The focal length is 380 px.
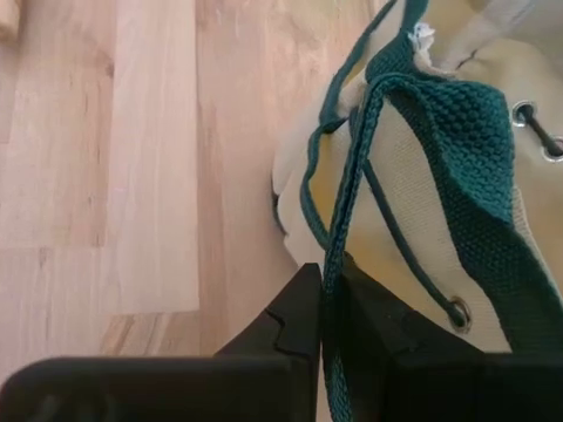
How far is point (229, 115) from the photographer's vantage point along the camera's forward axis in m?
0.232

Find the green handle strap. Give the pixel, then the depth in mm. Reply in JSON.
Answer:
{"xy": [334, 292], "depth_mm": 92}

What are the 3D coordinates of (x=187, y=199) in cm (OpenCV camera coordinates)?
(-5.1, -0.6, 20.9)

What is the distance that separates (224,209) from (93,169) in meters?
0.070

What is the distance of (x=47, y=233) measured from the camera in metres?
0.184

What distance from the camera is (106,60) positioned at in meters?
0.219

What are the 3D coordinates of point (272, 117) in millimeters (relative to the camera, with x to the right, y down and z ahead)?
(-5, -59, 241)

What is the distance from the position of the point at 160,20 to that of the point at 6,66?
88mm

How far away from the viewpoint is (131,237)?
0.195 metres

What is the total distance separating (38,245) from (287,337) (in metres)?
0.165

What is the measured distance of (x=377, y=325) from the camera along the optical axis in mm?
69

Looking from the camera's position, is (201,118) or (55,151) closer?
(55,151)

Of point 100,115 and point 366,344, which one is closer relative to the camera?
point 366,344

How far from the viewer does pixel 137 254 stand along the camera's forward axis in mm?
193

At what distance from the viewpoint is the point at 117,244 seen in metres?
0.192

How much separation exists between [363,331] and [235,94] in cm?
19.3

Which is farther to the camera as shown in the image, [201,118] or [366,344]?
[201,118]

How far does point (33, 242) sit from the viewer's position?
7.14 inches
